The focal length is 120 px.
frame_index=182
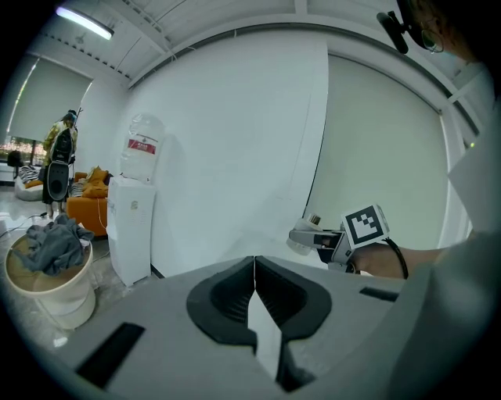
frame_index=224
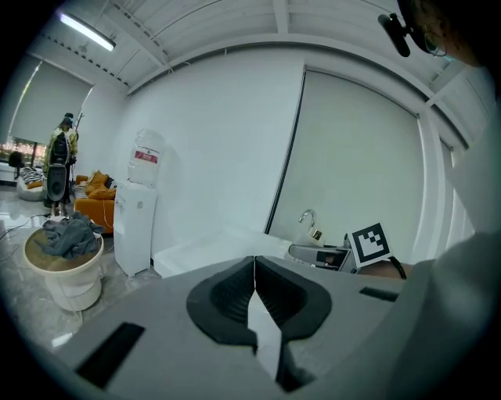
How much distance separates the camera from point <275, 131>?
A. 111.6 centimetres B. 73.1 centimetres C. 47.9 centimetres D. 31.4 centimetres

B

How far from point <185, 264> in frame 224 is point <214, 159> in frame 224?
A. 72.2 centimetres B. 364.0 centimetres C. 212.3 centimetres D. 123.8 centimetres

A

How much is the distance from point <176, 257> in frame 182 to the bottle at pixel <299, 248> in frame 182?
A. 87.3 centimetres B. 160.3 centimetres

A

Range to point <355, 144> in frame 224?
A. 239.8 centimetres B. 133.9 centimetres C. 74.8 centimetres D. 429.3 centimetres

C

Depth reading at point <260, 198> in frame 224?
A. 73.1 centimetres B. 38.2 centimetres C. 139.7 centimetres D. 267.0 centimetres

A

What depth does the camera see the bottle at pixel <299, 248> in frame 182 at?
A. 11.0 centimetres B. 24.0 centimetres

B

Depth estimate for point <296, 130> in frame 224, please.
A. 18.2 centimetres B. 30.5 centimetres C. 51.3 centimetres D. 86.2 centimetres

D

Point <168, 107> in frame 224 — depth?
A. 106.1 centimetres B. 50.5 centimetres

A

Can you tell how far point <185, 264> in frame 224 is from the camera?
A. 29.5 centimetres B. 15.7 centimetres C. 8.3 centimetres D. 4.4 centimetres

A

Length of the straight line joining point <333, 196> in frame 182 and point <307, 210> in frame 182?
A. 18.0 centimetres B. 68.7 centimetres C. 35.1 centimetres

A

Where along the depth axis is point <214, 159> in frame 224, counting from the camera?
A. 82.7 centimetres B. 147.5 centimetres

A

